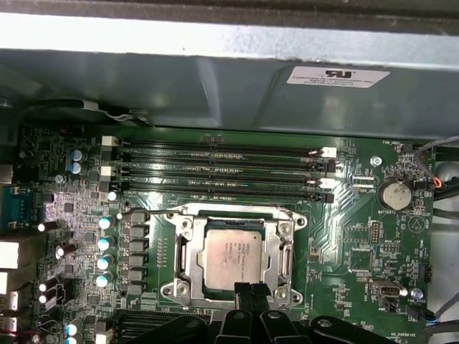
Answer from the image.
Does the square chip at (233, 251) span more than 8.5 centimetres in width? True or false? Answer: false
in the photo, does the square chip have to go down or up to get to the green motherboard at (357, 193)? Answer: up
The green motherboard at (357, 193) is where the square chip has to end up. Which way does it move, left or right? Answer: right
